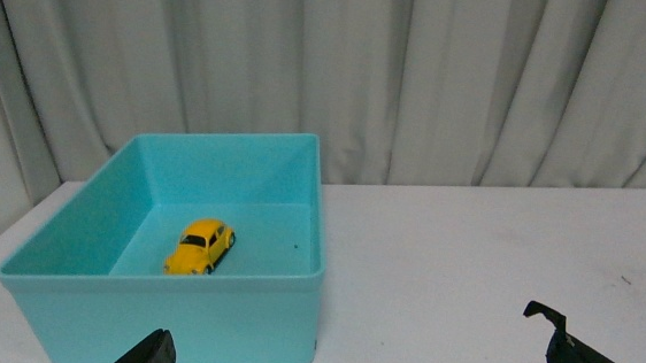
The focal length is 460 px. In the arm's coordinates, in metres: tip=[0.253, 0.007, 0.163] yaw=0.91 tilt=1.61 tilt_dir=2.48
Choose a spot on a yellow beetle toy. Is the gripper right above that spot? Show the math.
Yellow beetle toy: at (200, 246)
Spot straight below the gripper: below the image
Gap right in the image ≈ -0.122 m
Gap up in the image ≈ 0.357 m
Image right, in the arm's axes = (cos(yaw), sin(yaw)) = (cos(0.91), sin(0.91)) = (0.614, 0.790)
Image up, in the arm's axes = (-sin(yaw), cos(yaw)) = (-0.790, 0.614)
Move = gap right × image right + gap up × image up = -0.122 × (0.614, 0.790) + 0.357 × (-0.790, 0.614) = (-0.357, 0.123) m
Goal = tip + move = (0.253, 0.007) + (-0.357, 0.123) = (-0.104, 0.130) m
Distance to move = √((-0.357)² + 0.123²) = 0.378 m
Lined up (within 0.02 m)? 0.378 ≥ 0.02, so no
